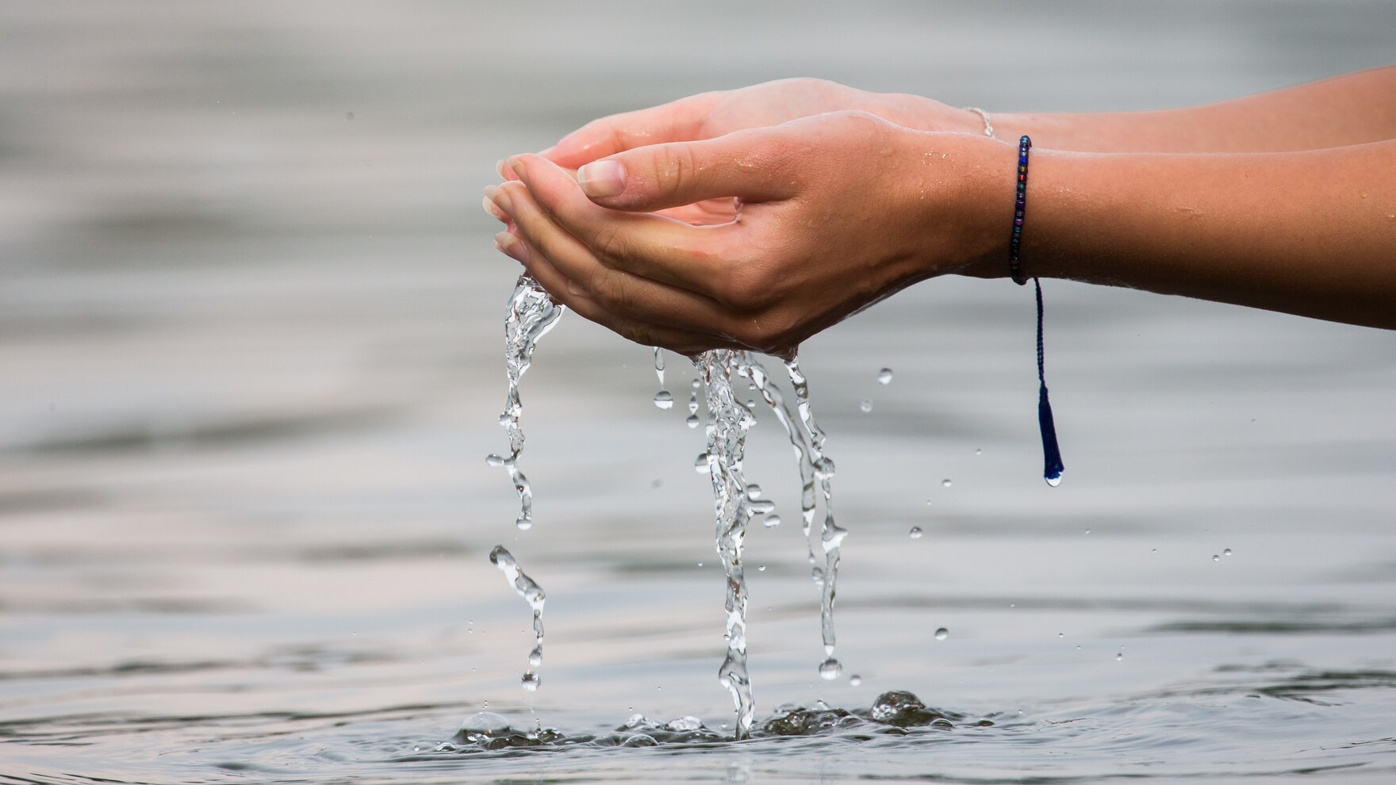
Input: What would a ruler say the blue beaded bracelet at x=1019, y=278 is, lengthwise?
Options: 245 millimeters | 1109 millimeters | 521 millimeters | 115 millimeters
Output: 115 millimeters
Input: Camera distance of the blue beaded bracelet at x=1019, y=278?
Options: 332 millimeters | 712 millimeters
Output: 712 millimeters
